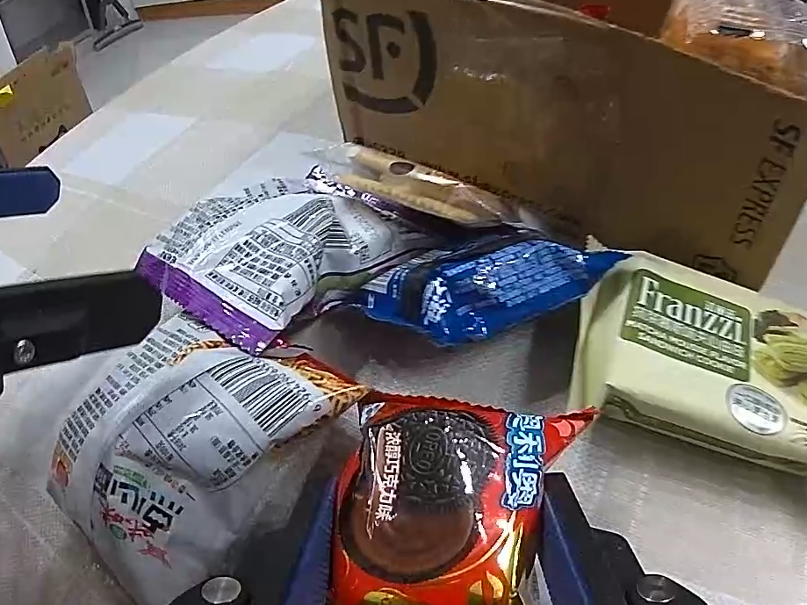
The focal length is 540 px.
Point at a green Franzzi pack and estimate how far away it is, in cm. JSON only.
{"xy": [681, 352], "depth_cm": 16.5}
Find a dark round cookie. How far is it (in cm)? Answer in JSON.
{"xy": [408, 518], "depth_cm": 10.8}
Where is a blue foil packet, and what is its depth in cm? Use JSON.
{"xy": [466, 292], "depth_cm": 17.3}
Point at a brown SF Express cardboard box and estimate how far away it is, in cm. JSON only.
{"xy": [647, 146], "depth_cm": 17.7}
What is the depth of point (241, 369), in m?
0.152
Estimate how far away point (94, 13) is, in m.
2.091
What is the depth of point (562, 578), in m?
0.092
